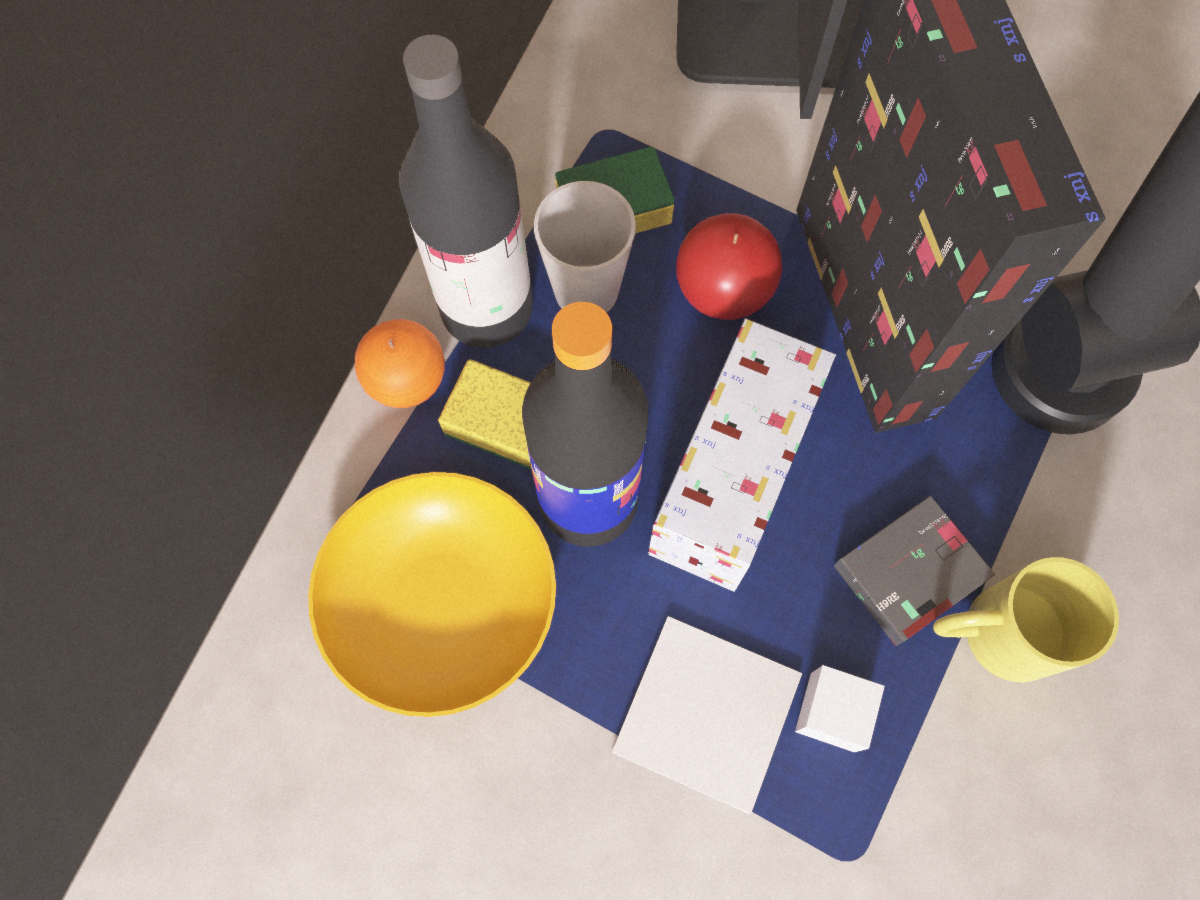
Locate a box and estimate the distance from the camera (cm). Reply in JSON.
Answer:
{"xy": [913, 570], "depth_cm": 77.3}

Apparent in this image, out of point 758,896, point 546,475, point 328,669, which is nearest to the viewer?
point 546,475

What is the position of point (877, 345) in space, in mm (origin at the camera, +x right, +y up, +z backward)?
(204, 77, -783)

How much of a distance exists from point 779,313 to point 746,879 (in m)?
0.430

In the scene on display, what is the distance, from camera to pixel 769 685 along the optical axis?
76.3 cm

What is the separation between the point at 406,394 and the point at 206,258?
105.5cm

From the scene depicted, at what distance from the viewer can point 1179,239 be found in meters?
0.635

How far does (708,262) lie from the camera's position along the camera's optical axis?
2.635 ft

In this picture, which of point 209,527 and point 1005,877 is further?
point 209,527

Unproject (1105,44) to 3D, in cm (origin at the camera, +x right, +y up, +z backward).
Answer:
(45.2, 36.3, -95.4)

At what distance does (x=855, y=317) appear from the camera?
815mm

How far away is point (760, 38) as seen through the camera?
3.099ft

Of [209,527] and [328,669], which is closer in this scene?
[328,669]

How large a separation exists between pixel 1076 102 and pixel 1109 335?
31.8 centimetres

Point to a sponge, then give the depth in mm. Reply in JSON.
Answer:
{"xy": [488, 412], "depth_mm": 805}

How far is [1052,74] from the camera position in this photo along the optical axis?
37.17 inches

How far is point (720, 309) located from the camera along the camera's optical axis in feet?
2.690

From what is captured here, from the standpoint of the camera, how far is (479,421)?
2.634 ft

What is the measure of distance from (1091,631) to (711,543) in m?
0.270
